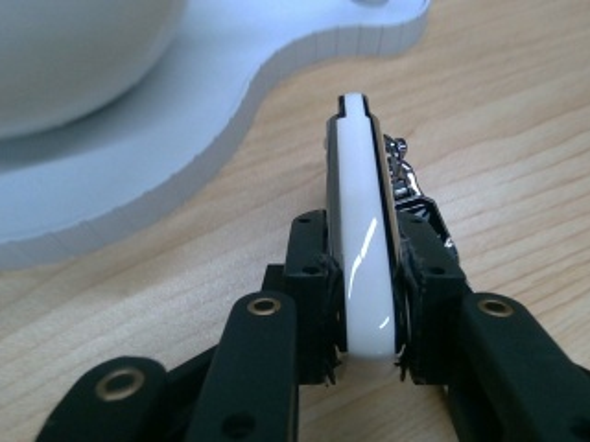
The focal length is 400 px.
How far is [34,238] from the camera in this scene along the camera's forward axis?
0.397 ft

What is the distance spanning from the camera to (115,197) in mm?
127

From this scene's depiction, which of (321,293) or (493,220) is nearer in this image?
(321,293)

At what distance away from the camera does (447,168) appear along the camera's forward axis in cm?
15.1

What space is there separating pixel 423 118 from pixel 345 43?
0.164ft

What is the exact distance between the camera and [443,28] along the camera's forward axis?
19.3 centimetres

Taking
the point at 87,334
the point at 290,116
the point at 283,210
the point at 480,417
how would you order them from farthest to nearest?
the point at 290,116
the point at 283,210
the point at 87,334
the point at 480,417

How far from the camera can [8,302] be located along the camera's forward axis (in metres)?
0.125

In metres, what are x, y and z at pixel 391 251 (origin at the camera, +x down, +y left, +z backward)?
(0.006, -0.021, -0.084)

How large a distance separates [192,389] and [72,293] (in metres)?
0.080

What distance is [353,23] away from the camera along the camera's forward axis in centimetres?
17.3

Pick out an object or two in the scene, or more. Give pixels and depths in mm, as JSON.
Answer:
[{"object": "white key fob", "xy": [364, 249], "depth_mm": 84}]

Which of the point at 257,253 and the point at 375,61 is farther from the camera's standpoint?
the point at 375,61

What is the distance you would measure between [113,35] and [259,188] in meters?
0.064

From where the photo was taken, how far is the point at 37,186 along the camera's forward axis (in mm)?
130

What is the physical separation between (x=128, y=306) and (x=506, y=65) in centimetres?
18.8

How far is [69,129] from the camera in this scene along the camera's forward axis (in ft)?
0.467

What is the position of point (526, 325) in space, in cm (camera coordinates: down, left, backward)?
(1.8, -3.9, -6.5)
